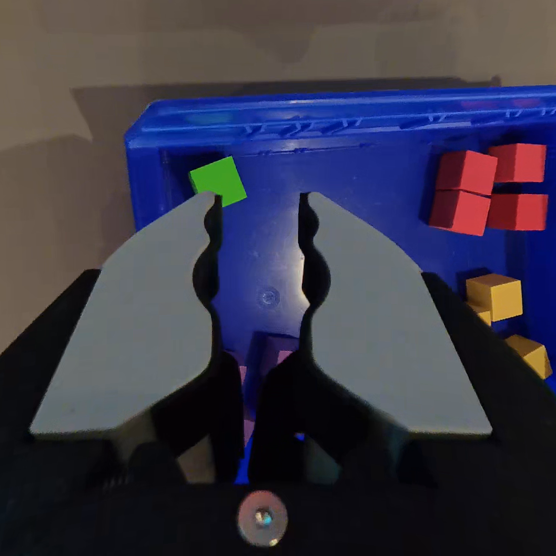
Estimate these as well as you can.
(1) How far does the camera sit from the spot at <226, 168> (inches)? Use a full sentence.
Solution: The spot at <226, 168> sits 9.0 in from the camera.
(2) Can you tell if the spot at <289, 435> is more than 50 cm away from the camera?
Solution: no
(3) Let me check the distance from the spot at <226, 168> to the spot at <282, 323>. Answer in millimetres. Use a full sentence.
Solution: The spot at <282, 323> lies at a distance from the spot at <226, 168> of about 110 mm.
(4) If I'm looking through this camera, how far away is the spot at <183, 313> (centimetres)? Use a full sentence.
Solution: The spot at <183, 313> sits 8.5 cm from the camera.
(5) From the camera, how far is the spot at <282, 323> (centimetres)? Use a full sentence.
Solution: The spot at <282, 323> appears at a camera distance of 28.4 cm.
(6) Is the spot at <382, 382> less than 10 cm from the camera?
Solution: yes
